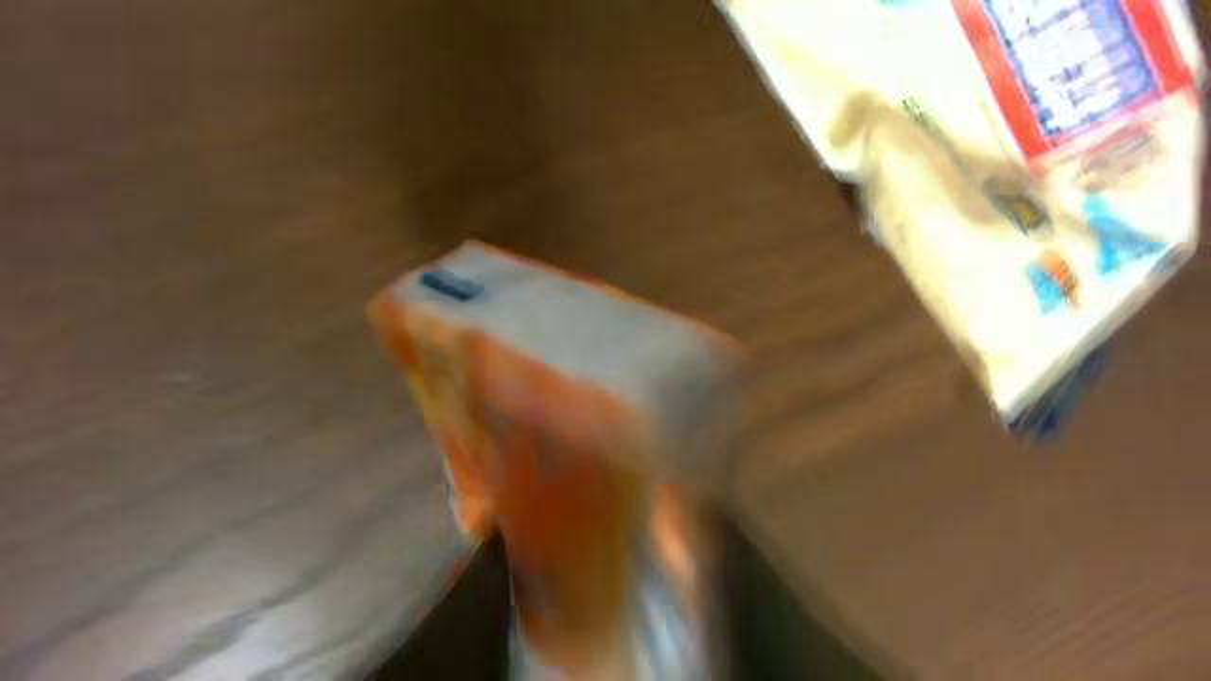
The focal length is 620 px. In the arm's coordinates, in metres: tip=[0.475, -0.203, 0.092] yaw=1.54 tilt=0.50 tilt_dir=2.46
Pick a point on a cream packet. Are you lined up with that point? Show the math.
Cream packet: pixel (1053, 150)
Spot straight below the gripper: (499, 442)
Offset right in the image: about 0.143 m
Offset up in the image: about 0.084 m
Image right, in the arm's axes = (cos(yaw), sin(yaw)) = (cos(1.54), sin(1.54)) = (0.031, 1.000)
Image up, in the arm's axes = (-sin(yaw), cos(yaw)) = (-1.000, 0.031)
Move = offset right * image right + offset up * image up = 0.143 * (0.031, 1.000) + 0.084 * (-1.000, 0.031) = (-0.080, 0.146) m
Goal = tip + move = (0.475, -0.203) + (-0.080, 0.146) = (0.395, -0.057) m
Distance to move = sqrt((-0.080)^2 + 0.146^2) = 0.166 m
Lined up (within 0.02 m)? 0.166 >= 0.02, so no
